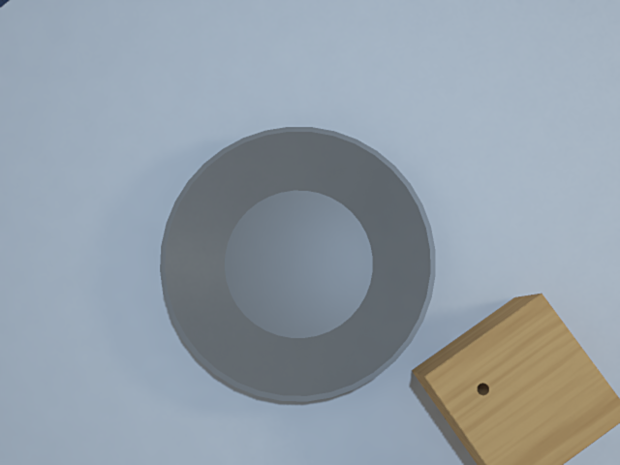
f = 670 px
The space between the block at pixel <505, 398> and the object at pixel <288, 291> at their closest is 1.3 centimetres.
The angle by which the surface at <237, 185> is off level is 32°.
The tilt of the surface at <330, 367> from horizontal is 33°.
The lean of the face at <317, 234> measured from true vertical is 90°.
